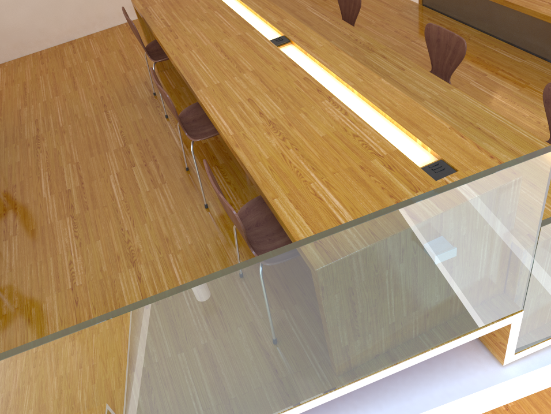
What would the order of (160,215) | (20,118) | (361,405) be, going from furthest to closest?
(20,118) > (160,215) > (361,405)

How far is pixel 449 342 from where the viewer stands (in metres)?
1.93

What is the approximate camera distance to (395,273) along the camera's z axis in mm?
1576

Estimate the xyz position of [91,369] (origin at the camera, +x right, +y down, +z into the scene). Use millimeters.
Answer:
(-501, 441, 1398)

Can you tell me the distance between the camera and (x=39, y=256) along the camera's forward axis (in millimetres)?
2761

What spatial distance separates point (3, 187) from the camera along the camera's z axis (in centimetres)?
335

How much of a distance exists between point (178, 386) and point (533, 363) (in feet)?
5.16

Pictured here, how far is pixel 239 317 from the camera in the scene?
1466 millimetres

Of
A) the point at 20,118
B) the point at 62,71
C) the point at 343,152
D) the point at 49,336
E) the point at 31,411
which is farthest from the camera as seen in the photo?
the point at 62,71

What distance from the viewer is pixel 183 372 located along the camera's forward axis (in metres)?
1.53

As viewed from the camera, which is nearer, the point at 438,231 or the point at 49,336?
the point at 49,336

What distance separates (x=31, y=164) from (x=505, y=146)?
295cm

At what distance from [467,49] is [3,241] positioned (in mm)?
3698

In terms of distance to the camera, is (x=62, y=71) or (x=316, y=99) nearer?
(x=316, y=99)

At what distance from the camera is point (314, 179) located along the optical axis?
184 cm

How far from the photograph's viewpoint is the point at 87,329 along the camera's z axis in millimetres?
1308

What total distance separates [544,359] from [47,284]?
2.37m

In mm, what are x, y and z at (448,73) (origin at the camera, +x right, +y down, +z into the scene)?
(1052, -815, 3104)

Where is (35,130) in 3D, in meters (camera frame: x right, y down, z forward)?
(-1.80, -0.57, 3.87)

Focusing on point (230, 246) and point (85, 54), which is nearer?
point (230, 246)

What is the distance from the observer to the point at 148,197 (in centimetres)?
298

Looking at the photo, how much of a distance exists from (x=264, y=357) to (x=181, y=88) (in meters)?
2.80

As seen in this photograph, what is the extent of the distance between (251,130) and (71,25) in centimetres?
385
